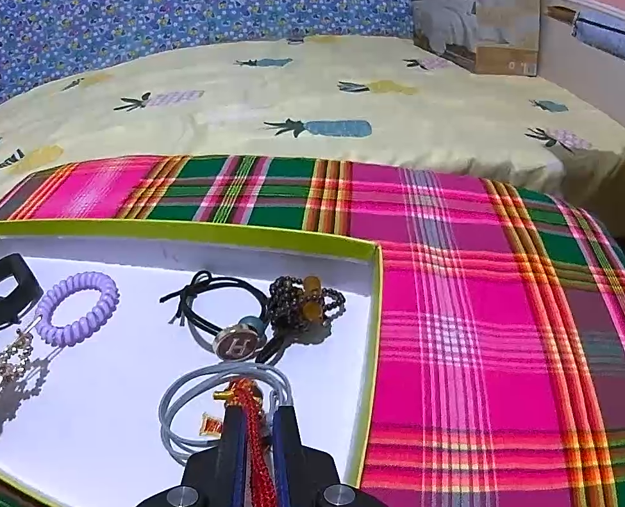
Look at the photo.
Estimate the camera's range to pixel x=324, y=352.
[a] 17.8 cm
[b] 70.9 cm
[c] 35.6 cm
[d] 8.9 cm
[a]

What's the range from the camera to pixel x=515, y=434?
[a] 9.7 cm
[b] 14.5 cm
[b]

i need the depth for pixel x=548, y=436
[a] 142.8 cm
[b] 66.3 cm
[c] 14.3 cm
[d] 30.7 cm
[c]

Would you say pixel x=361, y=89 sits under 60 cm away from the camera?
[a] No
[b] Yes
[a]

